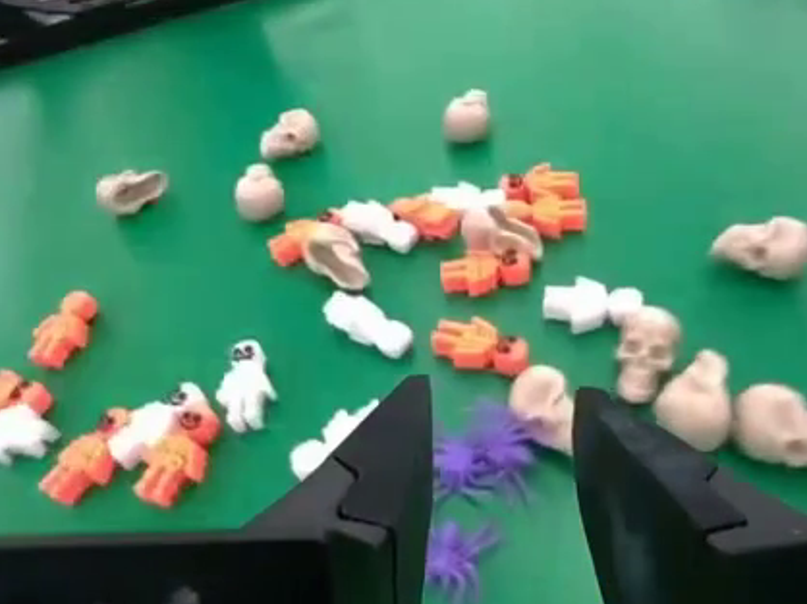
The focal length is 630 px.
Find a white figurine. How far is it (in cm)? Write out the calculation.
Position in the image: (244, 390)
Edge pixels: (216, 394), (268, 380)
Apparent span = √((268 - 216)² + (394 - 380)²) = 54 px
Actual span ≈ 2.0 cm
Depth = focal length · actual span / apparent span = 630 · 2.0 / 54 = 23.3 cm
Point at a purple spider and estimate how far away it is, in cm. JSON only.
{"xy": [450, 572], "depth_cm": 18.5}
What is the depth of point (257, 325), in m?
0.258
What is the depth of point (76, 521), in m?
0.212
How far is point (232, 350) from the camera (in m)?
0.251
